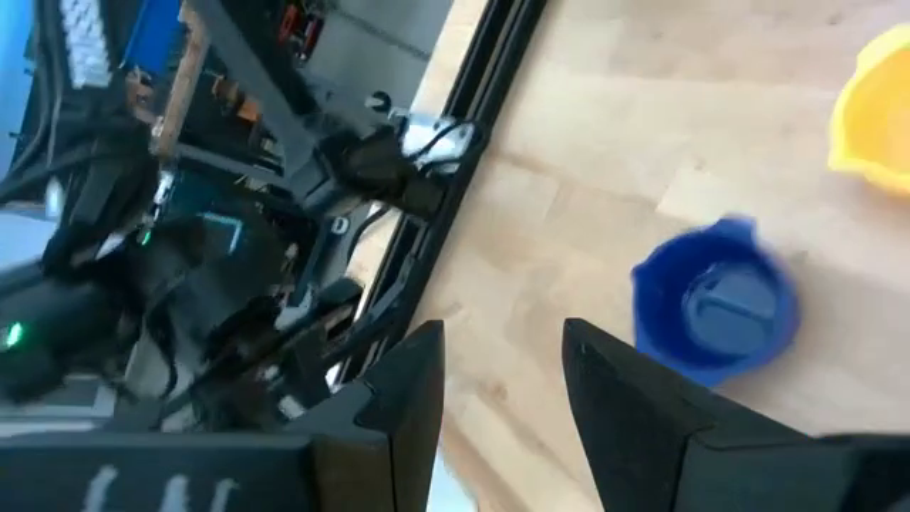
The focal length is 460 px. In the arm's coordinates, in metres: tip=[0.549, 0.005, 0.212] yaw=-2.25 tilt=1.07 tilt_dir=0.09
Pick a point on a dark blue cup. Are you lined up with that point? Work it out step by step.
Dark blue cup: pixel (711, 302)
Where the gripper would land if lowered vertically: (804, 377)
Offset right in the picture ≈ -0.034 m
Offset up in the picture ≈ 0.043 m
Picture right, in the arm's axes = (cos(yaw), sin(yaw)) = (cos(-2.25), sin(-2.25)) = (-0.628, -0.778)
Picture up, in the arm's axes = (-sin(yaw), cos(yaw)) = (0.778, -0.628)
Move = offset right × picture right + offset up × picture up = -0.034 × (-0.628, -0.778) + 0.043 × (0.778, -0.628) = (0.055, -0.001) m
Goal = tip + move = (0.549, 0.005) + (0.055, -0.001) = (0.604, 0.004) m
Distance to move = √(0.055² + (-0.001)²) = 0.055 m
Lined up (within 0.02 m)? 0.055 ≥ 0.02, so no
